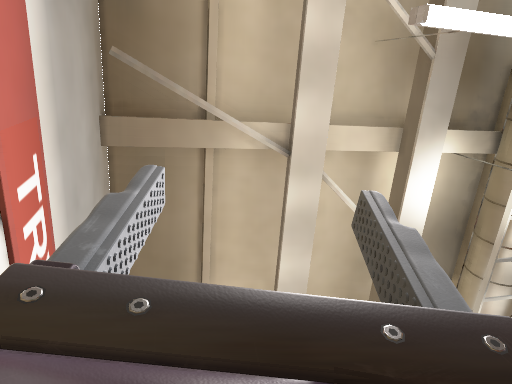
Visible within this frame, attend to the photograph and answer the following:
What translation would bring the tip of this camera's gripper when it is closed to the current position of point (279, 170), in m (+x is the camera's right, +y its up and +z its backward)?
(0.159, 0.150, -2.248)

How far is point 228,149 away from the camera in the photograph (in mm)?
2276

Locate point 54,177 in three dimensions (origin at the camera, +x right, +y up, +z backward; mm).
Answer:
(-613, 44, -1069)

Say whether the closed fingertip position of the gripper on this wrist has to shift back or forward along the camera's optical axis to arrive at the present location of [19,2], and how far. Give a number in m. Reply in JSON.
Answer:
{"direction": "forward", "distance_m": 0.627}

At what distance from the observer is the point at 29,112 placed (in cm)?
84.2

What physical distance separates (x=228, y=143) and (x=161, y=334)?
200.9 cm

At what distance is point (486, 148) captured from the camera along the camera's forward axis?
8.261 ft

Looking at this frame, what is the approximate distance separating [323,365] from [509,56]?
10.733ft

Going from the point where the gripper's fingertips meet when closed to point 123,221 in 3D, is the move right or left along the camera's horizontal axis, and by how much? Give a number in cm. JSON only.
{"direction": "left", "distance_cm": 4.6}

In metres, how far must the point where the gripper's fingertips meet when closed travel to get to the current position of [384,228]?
0.06

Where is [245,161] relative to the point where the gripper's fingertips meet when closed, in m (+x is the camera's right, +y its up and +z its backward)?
(-0.072, 0.205, -2.167)

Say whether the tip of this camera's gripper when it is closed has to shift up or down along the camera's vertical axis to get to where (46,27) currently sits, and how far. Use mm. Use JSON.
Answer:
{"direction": "up", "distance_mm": 476}

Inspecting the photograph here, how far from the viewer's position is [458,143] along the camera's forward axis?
8.018ft

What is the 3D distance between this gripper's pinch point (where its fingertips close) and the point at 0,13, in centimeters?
81.8

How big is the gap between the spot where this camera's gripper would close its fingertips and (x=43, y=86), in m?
1.05

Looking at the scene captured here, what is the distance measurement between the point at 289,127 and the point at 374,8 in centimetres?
94.9

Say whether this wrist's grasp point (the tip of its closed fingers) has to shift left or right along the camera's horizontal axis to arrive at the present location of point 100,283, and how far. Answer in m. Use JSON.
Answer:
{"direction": "left", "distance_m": 0.035}

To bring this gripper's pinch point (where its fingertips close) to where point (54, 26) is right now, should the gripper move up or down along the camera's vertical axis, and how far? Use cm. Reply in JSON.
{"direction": "up", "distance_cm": 51.5}

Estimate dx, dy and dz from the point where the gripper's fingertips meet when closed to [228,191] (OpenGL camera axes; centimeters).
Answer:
(-18.8, 0.6, -220.6)

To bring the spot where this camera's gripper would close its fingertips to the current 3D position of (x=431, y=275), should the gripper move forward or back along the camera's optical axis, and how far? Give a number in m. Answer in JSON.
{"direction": "back", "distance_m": 0.056}
